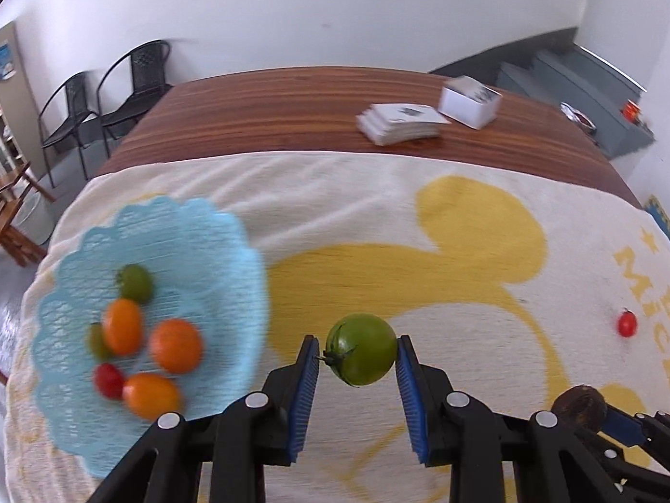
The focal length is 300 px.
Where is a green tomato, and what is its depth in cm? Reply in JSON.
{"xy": [362, 345], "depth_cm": 10.8}
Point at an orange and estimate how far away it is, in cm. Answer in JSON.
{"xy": [123, 319], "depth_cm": 16.7}
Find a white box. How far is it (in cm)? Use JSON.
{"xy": [469, 101], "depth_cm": 38.0}
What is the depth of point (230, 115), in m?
0.393
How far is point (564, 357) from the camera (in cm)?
20.5
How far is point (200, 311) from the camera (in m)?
0.209
